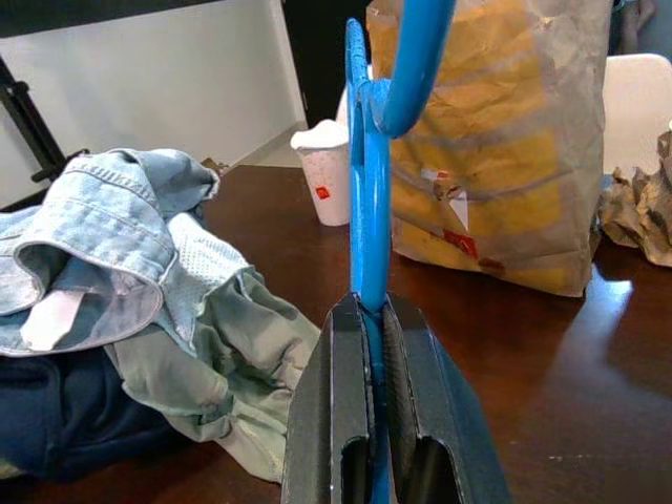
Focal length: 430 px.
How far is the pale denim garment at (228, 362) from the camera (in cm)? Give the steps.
True size: about 12.2 cm
Edges: (180, 430), (275, 297)
Size in pixels = sqrt((275 - 180)^2 + (430 - 297)^2) = 163 px
Depth = focal length * true size / size in pixels = 430 * 12.2 / 163 = 32.2 cm
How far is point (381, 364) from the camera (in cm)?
9.6
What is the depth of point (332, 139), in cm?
48.5
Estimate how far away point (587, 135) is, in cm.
30.5
